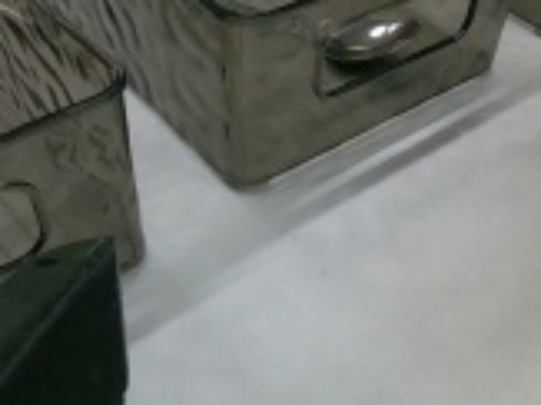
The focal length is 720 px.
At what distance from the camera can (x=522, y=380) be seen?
8.77 inches

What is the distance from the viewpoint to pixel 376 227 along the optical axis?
268 mm

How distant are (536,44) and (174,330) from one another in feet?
0.78

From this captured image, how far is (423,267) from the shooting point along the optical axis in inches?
10.05

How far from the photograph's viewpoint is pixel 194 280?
25.0cm

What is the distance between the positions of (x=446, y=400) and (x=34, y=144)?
14.0 centimetres

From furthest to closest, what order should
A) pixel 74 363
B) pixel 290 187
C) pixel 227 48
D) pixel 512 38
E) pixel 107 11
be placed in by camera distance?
pixel 512 38, pixel 107 11, pixel 290 187, pixel 227 48, pixel 74 363

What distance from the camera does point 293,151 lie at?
0.28 meters

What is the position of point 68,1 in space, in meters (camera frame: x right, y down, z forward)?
(-0.091, -0.091, 0.340)

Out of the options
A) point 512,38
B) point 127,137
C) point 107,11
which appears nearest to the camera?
point 127,137

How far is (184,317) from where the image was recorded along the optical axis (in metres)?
0.24

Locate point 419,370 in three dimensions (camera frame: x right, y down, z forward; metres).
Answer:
(0.048, 0.054, 0.225)

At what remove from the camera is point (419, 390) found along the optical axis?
0.22 metres

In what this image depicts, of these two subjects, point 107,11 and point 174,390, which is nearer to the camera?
point 174,390

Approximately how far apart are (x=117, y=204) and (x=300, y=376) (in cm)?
7.8

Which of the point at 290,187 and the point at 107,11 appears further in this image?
the point at 107,11

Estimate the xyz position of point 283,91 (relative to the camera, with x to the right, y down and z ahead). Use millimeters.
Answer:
(5, -39, 254)

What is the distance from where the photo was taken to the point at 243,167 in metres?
0.27

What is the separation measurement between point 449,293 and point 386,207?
0.148ft

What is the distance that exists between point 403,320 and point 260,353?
4.9 cm

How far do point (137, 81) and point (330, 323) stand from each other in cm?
13.9

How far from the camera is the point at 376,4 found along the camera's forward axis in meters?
0.25

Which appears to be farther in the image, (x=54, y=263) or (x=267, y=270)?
(x=267, y=270)
